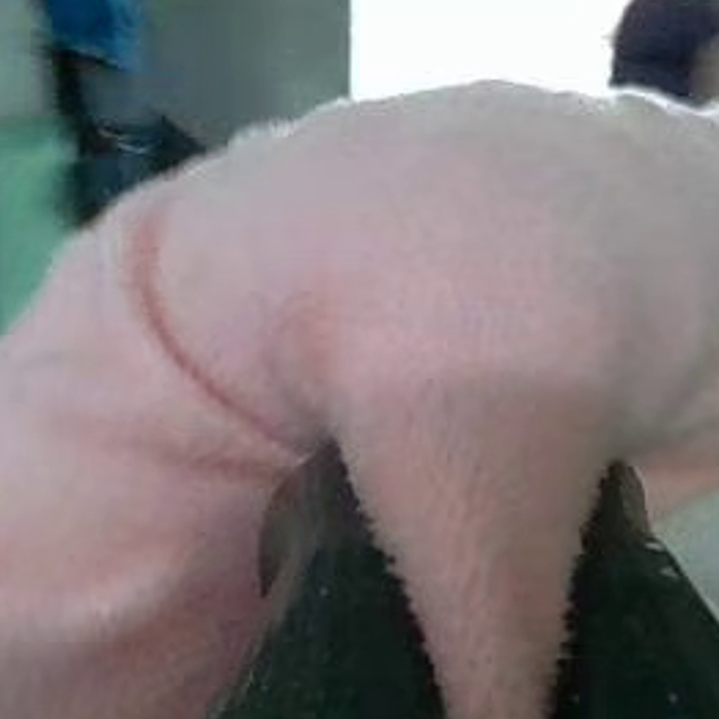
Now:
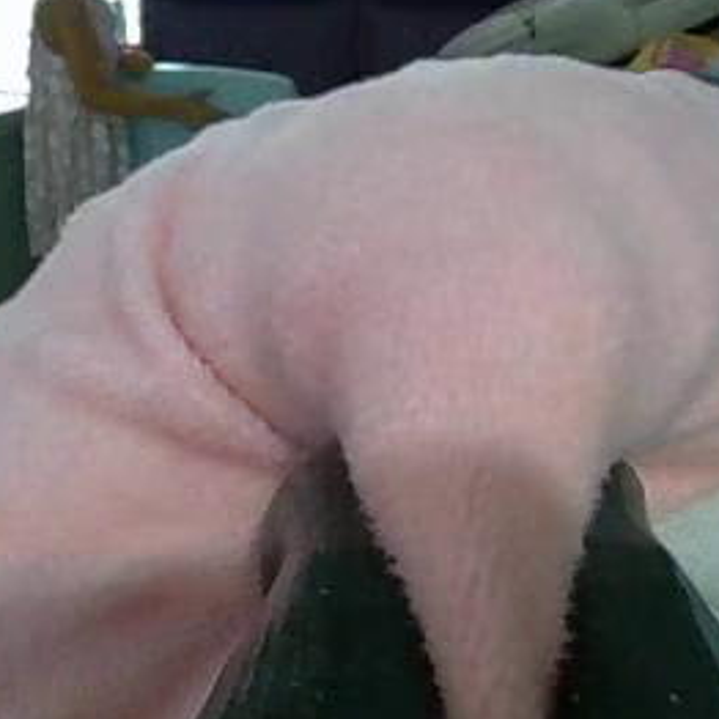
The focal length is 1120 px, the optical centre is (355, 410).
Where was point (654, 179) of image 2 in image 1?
moved
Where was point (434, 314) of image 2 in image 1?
moved
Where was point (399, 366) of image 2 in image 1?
moved
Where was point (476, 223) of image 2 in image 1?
moved
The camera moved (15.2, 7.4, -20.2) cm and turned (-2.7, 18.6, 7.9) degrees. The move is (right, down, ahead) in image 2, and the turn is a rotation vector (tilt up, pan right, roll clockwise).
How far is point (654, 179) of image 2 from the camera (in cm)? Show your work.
In image 1: it moved, so can't triangulate
Depth by eye ≈ 9.6 cm
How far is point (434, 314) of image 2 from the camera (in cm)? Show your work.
In image 1: it moved, so can't triangulate
Depth by eye ≈ 7.7 cm
